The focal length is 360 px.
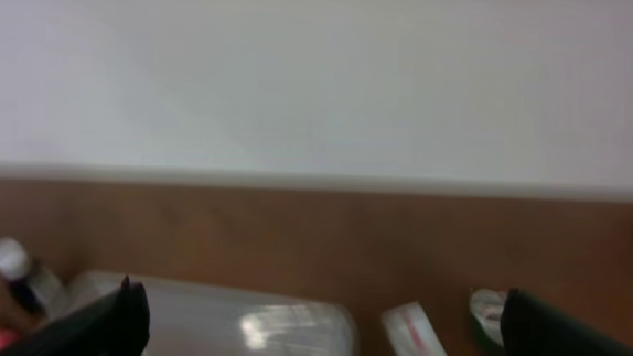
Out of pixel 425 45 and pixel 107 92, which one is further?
pixel 107 92

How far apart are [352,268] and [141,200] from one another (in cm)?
40.0

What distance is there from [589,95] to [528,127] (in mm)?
92

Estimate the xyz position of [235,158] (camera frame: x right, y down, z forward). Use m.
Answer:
(-0.153, -0.037, 0.682)

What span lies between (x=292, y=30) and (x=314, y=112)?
5.35 inches

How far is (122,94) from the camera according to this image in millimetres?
621

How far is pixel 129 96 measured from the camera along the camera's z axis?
0.622 metres

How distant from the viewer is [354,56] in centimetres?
53.7

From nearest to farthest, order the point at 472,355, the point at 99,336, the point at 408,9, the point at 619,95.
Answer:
the point at 99,336 → the point at 472,355 → the point at 408,9 → the point at 619,95

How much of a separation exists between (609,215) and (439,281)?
352mm

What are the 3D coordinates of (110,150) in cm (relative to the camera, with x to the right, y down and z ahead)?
(-39.9, -5.3, 70.1)

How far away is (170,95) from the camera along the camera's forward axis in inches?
24.08

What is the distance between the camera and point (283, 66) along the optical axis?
558 millimetres

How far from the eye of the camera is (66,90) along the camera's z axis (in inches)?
24.76

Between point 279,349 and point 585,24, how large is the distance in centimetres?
59.0

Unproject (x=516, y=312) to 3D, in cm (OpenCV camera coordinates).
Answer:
(5.0, 3.3, 8.7)

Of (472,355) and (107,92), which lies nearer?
(472,355)

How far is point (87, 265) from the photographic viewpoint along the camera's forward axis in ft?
1.773

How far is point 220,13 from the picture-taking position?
1.712ft

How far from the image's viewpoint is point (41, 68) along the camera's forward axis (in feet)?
1.998

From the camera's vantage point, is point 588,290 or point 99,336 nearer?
point 99,336

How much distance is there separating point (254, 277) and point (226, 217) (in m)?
0.136

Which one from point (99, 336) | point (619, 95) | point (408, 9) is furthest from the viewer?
point (619, 95)
